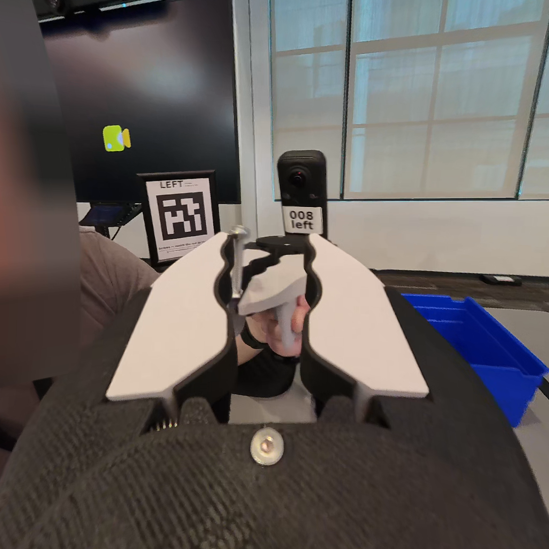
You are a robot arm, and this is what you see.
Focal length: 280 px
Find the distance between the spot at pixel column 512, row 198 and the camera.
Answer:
2529 millimetres.
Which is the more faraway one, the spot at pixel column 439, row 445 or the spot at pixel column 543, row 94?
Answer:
The spot at pixel column 543, row 94.
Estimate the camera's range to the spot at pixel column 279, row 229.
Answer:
3007 millimetres.
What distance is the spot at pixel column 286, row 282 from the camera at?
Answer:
174 millimetres.
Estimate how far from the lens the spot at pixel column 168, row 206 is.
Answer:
905 millimetres.
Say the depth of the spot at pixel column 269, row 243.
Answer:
252 millimetres.
